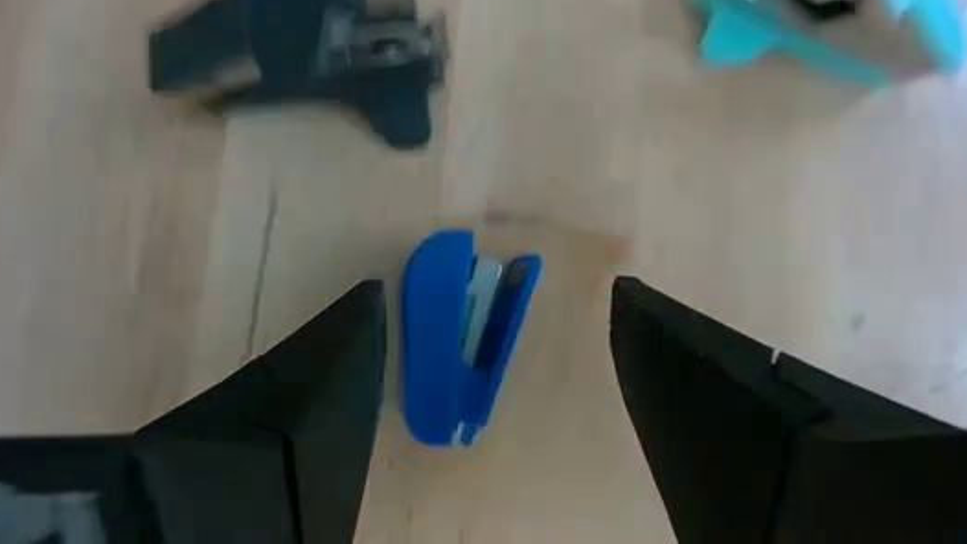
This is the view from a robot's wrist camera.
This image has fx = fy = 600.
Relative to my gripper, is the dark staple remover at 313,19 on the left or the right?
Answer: Left
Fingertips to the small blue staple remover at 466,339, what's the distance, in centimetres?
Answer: 1.0 centimetres
